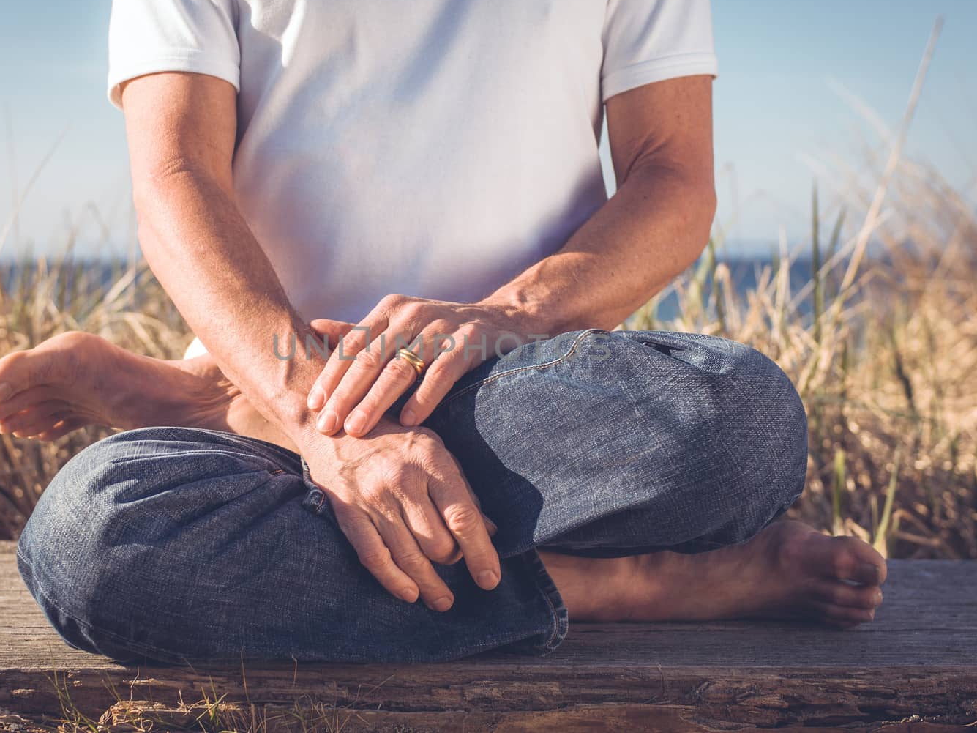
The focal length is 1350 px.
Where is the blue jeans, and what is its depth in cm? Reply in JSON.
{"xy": [520, 459], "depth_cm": 123.3}
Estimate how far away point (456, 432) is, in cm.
127.7
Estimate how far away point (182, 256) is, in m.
1.36
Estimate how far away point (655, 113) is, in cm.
154.9
